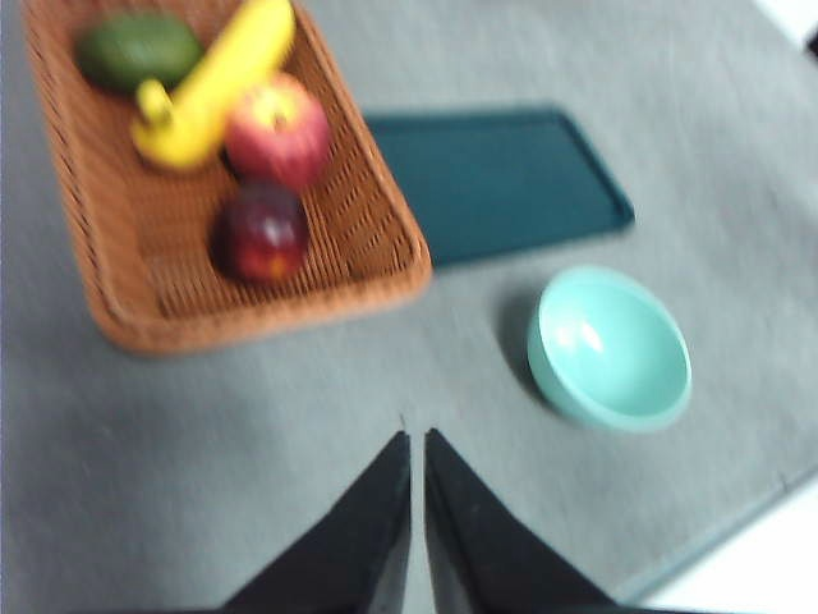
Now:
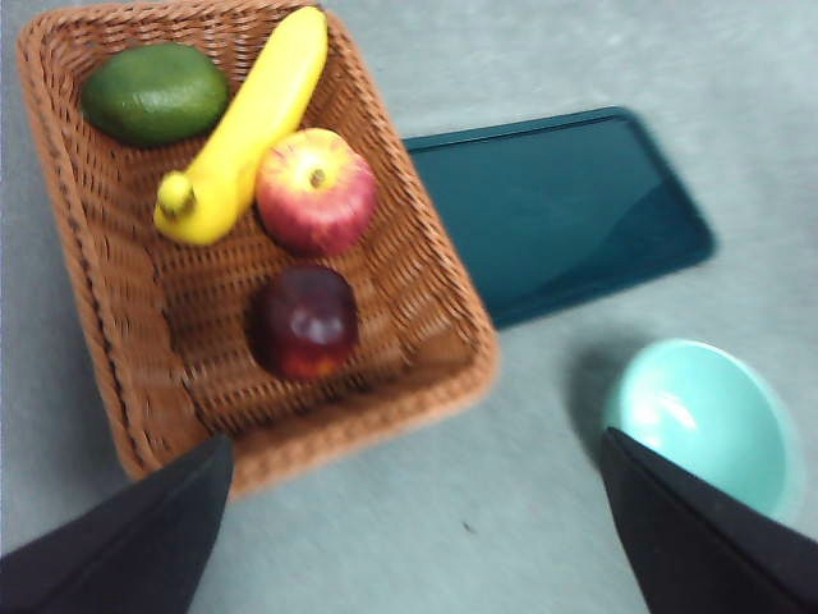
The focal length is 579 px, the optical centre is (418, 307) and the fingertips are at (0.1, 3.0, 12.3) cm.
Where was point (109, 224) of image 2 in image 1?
[93, 147]
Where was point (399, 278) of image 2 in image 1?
[347, 208]
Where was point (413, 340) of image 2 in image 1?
[357, 256]
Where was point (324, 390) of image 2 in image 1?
[274, 291]
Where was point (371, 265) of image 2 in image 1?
[323, 201]
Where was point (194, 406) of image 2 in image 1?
[157, 298]
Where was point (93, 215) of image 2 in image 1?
[79, 135]
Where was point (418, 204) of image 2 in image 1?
[366, 146]
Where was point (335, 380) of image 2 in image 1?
[285, 285]
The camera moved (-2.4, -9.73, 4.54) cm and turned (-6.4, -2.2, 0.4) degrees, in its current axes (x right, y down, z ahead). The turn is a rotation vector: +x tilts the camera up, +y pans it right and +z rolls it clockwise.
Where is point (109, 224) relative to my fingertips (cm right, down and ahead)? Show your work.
In image 1: (93, 147)
Lens distortion: small
Without the rotation = (93, 147) rotated by (6.4, 2.2, -0.4) degrees = (109, 81)
Disparity in y = 81 - 224 = -143 px
Pixels from centre = 81 - 307 = -226 px
Depth = (focal length · move down - pixels from centre · move ahead) / disparity = (579 · (-9.73) - (-226) · 4.54) / (-143) = (-5633.67 - (-1026.04)) / (-143) = -4607.63 / (-143) = 32.2 cm
Right of the camera = (x - centre x) · depth / focal length = (109 - 418) · 32.2 / 579 = -17.2 cm
Down from the camera = (y - centre y) · depth / focal length = (224 - 307) · 32.2 / 579 = -4.6 cm
From the fingertips = (right, down, depth) - fingertips = (-17.2, -4.6, 32.2) - (0.1, 3.0, 12.3) = (-17.3, -7.6, 19.9) cm
If I closed now, would that point be between the fingertips? no
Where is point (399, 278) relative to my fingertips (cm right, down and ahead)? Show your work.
In image 1: (347, 208)
Lens distortion: small
Without the rotation = (347, 208) rotated by (6.4, 2.2, -0.4) degrees = (367, 141)
Disparity in y = 141 - 278 = -137 px
Pixels from centre = 141 - 307 = -166 px
Depth = (focal length · move down - pixels from centre · move ahead) / disparity = (579 · (-9.73) - (-166) · 4.54) / (-137) = (-5633.67 - (-753.64)) / (-137) = -4880.03 / (-137) = 35.6 cm
Right of the camera = (x - centre x) · depth / focal length = (399 - 418) · 35.6 / 579 = -1.2 cm
Down from the camera = (y - centre y) · depth / focal length = (278 - 307) · 35.6 / 579 = -1.8 cm
From the fingertips = (right, down, depth) - fingertips = (-1.2, -1.8, 35.6) - (0.1, 3.0, 12.3) = (-1.3, -4.8, 23.3) cm
If I closed now, would that point be between the fingertips? no
